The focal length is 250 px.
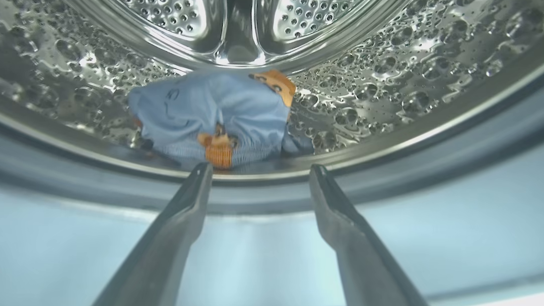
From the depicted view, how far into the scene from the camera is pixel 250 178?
0.15 m

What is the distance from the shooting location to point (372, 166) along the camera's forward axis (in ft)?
0.48

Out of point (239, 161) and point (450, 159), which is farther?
point (239, 161)

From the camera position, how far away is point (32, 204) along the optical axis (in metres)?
0.12

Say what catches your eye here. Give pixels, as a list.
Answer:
- drum [400, 44]
- crumpled light blue garment [213, 114]

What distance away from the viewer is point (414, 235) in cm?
12.8

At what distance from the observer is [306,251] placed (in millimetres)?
148

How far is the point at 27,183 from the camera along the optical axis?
127mm

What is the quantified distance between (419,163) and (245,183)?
0.320ft

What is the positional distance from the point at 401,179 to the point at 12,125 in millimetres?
221

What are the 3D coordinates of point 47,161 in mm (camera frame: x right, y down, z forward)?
(-131, 5, 138)

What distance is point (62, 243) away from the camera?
123mm

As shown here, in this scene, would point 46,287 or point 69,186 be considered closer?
point 46,287

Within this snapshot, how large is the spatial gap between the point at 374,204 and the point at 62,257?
16.7 cm

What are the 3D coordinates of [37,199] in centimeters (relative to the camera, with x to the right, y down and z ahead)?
(-12.5, 2.5, 12.6)

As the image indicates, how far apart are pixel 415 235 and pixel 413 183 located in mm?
27

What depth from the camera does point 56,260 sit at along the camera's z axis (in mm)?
118
